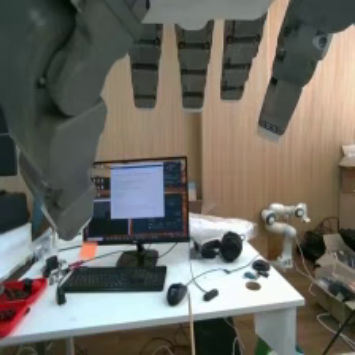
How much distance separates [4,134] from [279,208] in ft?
8.58

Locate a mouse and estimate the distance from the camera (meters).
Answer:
(176, 294), 0.805 meters

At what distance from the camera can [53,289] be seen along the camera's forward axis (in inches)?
36.39

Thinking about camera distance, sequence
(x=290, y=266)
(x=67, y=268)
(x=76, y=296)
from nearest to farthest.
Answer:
(x=76, y=296)
(x=67, y=268)
(x=290, y=266)

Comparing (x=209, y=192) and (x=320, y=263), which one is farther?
(x=209, y=192)

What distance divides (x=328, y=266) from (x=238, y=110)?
158.3 centimetres

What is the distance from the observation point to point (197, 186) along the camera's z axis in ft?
9.52

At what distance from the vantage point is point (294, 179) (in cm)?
288.3

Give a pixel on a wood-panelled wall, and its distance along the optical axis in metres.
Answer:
[236, 151], 2.735 metres

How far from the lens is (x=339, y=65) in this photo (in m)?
2.87

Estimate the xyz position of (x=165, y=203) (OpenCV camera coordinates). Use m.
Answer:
(-0.071, 0.102, 1.095)

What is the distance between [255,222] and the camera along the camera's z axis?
2.82 m

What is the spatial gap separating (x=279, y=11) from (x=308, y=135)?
1.25m

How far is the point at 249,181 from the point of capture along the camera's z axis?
9.140 ft

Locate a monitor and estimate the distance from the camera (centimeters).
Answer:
(136,200), 110.5 centimeters

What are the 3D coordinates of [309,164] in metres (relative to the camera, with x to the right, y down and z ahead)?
(1.748, -0.129, 2.900)

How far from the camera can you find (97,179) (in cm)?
112.5

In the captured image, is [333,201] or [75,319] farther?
[333,201]

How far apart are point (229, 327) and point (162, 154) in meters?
2.00

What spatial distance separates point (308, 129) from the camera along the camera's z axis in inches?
112.99

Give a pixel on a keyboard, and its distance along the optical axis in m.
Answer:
[114,278], 0.954 m
